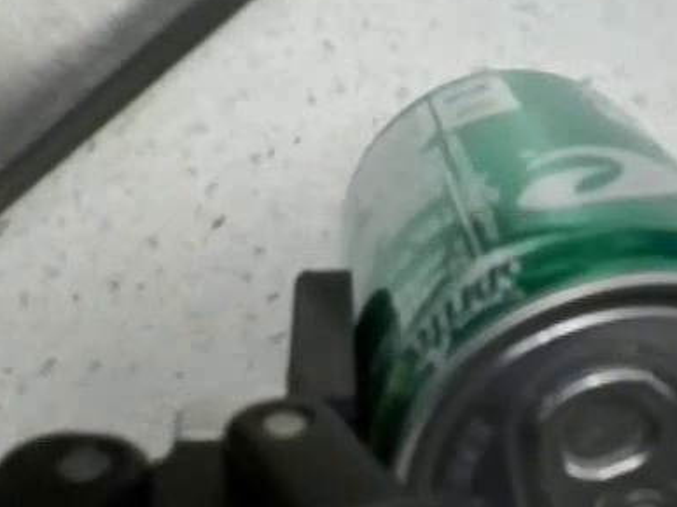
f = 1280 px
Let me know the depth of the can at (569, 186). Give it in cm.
Around 16.1 cm.
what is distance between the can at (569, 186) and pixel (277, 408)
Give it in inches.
2.1 in
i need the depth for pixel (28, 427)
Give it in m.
It's about 0.252 m away.
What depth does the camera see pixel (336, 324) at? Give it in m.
I'd estimate 0.148 m.
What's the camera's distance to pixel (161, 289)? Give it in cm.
24.4 cm, roughly.
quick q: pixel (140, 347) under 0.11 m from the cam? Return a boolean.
false
